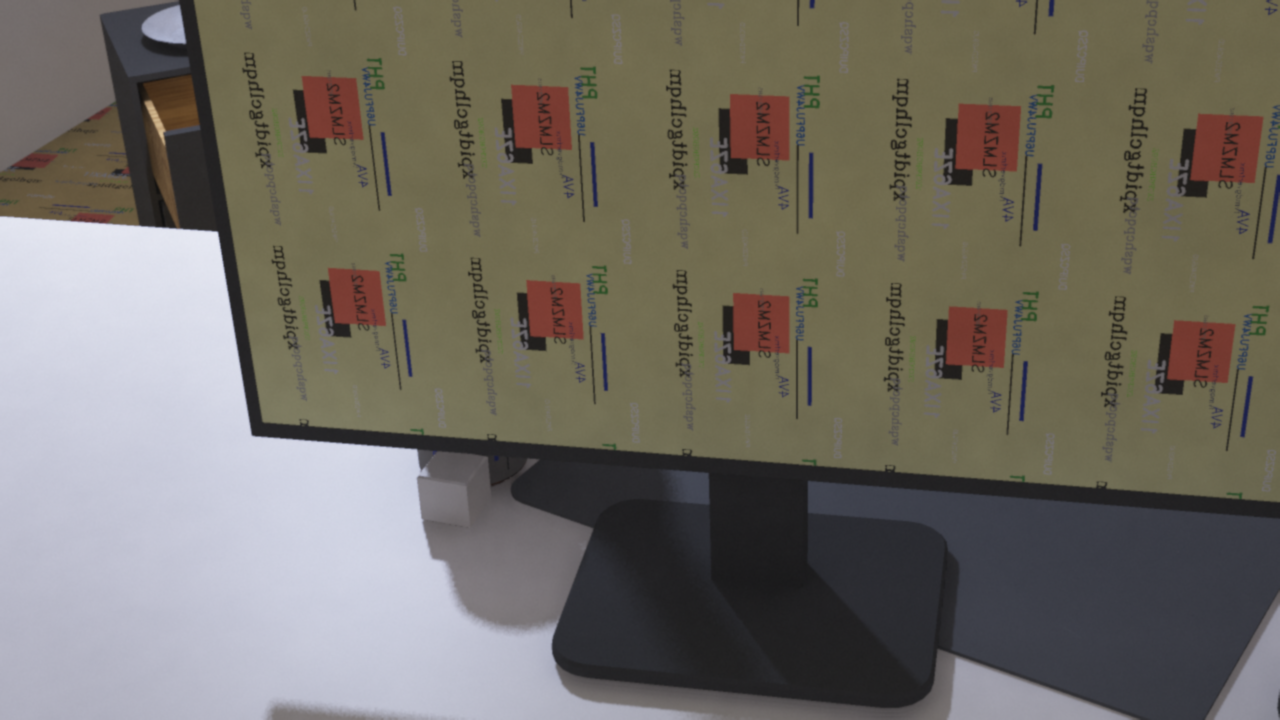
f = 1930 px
Estimate how far from the lens the monitor seen at (762, 280) is. About 103.8 cm.
Given the cube seen at (454, 488) and the surface at (915, 238), return the one farther from the camera. The cube seen at (454, 488) is further.
Next, the distance between the monitor seen at (762, 280) and the cube seen at (454, 488). Around 28.9 cm, point to point.
Range to the surface at (740, 319)? 105.3 cm, roughly.
distance camera the surface at (851, 321) The surface at (851, 321) sits about 104.0 cm away.
